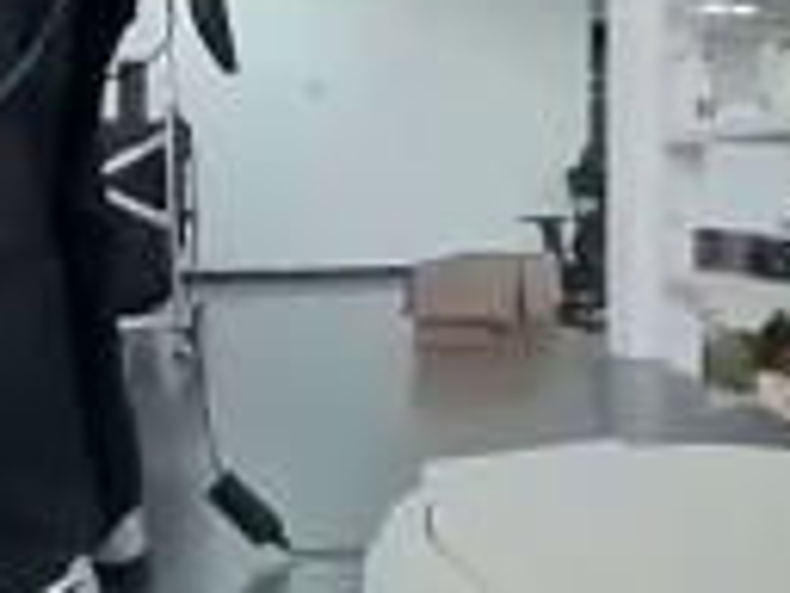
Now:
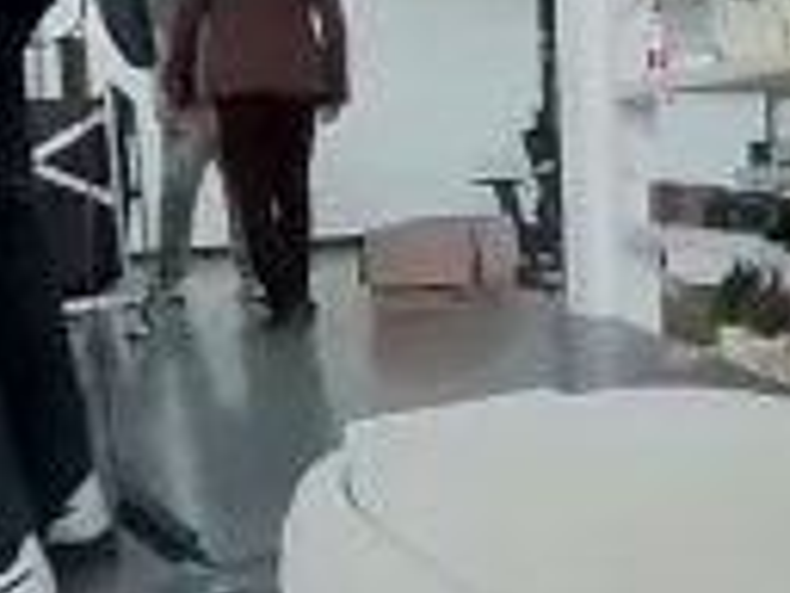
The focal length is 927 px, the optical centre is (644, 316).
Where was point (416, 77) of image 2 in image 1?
[466, 113]
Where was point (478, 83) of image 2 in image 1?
[526, 121]
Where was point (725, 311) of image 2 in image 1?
[764, 358]
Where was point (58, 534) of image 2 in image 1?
[108, 550]
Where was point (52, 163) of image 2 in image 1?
[113, 183]
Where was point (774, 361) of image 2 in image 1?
out of view
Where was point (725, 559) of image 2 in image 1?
out of view
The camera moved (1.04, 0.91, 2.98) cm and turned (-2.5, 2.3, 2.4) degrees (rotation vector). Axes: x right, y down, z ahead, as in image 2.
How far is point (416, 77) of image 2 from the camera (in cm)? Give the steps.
In image 1: (466, 113)
Lens distortion: too large to triangulate
Depth ≈ 567.2 cm
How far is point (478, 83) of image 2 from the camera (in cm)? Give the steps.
In image 1: (526, 121)
Lens distortion: small
Without the rotation = (526, 121) rotated by (2.5, -2.3, -2.4) degrees = (478, 83)
Disparity in x = 478 − 478 = 0 px, too small to triangulate
Depth ≈ 579.9 cm
